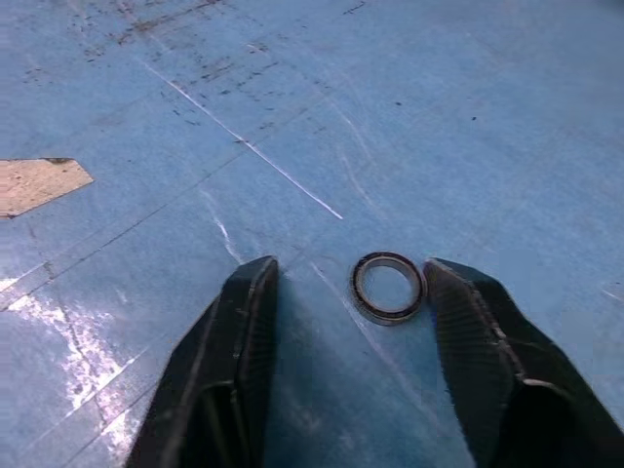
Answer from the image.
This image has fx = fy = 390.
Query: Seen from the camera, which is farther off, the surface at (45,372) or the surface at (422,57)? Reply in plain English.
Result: Between the surface at (45,372) and the surface at (422,57), the object deeper in the scene is the surface at (422,57).
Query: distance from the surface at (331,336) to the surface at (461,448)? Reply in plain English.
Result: Going straight from the surface at (331,336) to the surface at (461,448) covers 3.7 cm.
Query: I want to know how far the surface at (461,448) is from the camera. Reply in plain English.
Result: The surface at (461,448) appears at a camera distance of 8.3 cm.
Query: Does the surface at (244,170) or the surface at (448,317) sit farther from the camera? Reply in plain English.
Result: Given the surface at (244,170) and the surface at (448,317), the farther one from the lens is the surface at (244,170).
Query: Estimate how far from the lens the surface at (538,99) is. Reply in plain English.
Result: The surface at (538,99) appears at a camera distance of 15.9 cm.
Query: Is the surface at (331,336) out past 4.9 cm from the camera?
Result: Yes.
